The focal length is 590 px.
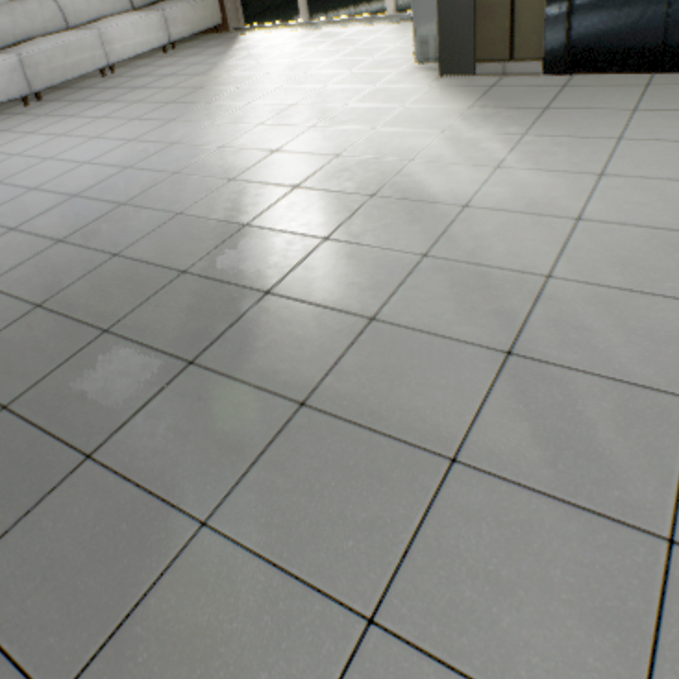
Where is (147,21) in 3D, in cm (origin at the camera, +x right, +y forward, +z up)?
(-264, 733, 438)

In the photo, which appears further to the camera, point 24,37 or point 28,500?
point 24,37

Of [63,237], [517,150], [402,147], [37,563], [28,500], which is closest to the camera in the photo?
[37,563]

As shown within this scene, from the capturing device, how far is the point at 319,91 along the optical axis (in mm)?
5040

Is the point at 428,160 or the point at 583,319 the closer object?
the point at 583,319

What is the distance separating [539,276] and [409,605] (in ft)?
4.66

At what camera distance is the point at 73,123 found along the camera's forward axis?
211 inches

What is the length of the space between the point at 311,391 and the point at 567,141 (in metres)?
2.38

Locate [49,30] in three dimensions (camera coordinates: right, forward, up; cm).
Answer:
(-375, 674, 399)

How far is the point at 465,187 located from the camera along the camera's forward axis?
123 inches

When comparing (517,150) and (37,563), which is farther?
(517,150)

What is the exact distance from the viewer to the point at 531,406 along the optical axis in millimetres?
1904

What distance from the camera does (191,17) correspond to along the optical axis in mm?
7990

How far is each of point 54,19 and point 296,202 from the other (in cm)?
601

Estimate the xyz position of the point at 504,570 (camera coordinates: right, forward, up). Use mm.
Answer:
(360, 1517, -511)

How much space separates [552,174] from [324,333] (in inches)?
65.2

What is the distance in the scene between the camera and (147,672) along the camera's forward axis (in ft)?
4.54

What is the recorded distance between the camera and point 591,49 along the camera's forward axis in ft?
14.5

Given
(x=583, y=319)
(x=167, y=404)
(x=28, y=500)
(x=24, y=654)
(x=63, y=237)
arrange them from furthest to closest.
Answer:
(x=63, y=237) > (x=583, y=319) > (x=167, y=404) > (x=28, y=500) > (x=24, y=654)

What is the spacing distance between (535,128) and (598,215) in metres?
1.18

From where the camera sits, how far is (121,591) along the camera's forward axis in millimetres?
1531

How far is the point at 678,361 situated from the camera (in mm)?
1997

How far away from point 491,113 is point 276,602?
138 inches
